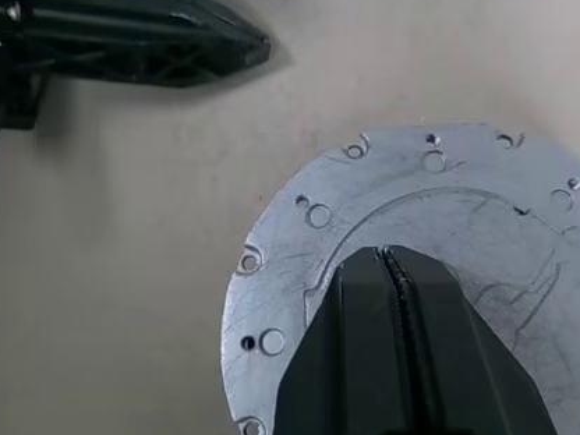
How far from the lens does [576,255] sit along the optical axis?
0.108 meters

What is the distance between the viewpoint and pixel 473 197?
11.3 centimetres

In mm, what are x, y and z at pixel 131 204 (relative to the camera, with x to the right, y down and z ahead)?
(-49, -4, 174)

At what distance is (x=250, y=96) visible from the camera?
184 mm

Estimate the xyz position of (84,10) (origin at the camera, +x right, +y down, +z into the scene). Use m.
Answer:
(-0.059, -0.060, 0.159)

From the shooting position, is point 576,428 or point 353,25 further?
point 353,25

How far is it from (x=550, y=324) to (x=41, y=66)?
15.2cm

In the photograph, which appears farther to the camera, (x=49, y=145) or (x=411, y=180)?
(x=49, y=145)

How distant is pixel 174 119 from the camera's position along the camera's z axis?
0.604 ft

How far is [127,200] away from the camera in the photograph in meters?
0.175

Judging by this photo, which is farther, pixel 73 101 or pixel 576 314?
pixel 73 101

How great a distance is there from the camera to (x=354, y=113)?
176 mm

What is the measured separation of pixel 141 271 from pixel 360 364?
0.116m

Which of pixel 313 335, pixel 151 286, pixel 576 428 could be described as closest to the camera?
pixel 313 335

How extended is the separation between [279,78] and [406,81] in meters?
0.042

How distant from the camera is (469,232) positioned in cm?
11.0

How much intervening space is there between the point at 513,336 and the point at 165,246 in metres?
0.105

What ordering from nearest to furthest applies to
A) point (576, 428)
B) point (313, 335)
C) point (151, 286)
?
1. point (313, 335)
2. point (576, 428)
3. point (151, 286)

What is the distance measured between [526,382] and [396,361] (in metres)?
0.016

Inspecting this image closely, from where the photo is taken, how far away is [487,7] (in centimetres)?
18.3

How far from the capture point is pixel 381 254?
101 millimetres

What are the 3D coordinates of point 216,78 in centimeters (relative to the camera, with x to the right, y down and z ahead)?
(-2.4, -4.6, 18.1)

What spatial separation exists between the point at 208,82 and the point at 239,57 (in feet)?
0.050
